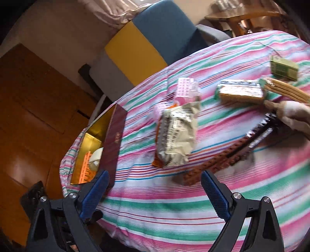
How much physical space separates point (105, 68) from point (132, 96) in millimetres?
812

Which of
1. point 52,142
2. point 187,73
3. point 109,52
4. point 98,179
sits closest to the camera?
point 98,179

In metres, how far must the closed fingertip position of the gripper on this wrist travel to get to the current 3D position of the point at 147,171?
0.096

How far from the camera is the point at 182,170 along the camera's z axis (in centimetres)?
17.5

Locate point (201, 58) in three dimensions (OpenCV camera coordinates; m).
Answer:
(0.145, -0.242, 0.294)

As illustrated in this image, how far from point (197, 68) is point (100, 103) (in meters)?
1.101

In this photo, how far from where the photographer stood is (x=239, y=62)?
0.632 feet

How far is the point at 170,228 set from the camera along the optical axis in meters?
0.132

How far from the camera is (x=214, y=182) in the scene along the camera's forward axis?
85 mm

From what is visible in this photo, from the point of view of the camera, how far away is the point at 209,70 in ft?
0.809

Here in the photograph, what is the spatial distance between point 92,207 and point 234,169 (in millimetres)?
159

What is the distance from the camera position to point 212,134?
0.171m

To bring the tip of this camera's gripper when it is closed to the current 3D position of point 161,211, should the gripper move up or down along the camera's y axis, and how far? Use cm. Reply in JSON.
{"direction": "down", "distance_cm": 7.7}

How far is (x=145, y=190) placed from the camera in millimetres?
196

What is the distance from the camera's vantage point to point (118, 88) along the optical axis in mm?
1101

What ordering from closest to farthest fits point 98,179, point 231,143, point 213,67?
point 98,179 < point 231,143 < point 213,67

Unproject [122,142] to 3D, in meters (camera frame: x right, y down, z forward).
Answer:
(-0.091, 0.018, 0.333)

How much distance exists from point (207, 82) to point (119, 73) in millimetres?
980

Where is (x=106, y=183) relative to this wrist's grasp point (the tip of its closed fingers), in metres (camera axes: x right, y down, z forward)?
(-0.048, 0.010, -0.025)

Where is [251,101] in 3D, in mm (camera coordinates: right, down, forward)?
(156, -56, 139)

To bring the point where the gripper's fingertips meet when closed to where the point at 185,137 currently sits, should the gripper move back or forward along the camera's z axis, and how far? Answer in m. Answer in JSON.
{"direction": "forward", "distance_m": 0.028}

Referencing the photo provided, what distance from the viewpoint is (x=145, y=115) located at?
32.4 centimetres

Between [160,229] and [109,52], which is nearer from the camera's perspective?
[160,229]

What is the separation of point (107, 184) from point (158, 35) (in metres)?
0.969

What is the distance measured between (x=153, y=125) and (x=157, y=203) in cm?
17.3

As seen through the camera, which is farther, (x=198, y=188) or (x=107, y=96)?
(x=107, y=96)

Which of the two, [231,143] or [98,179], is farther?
[231,143]
